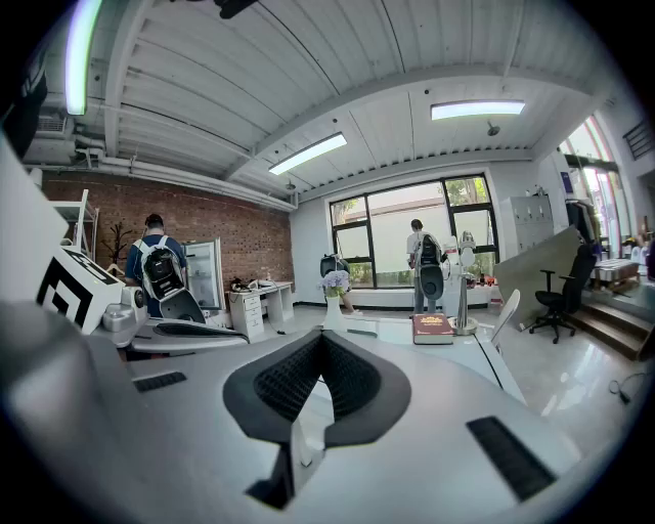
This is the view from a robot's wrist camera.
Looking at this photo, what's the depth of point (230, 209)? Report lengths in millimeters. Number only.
2639

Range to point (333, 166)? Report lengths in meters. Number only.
2.70

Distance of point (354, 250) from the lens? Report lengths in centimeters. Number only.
351

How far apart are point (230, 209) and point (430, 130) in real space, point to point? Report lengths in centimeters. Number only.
364

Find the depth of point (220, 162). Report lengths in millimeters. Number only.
2039

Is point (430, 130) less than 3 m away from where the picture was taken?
yes

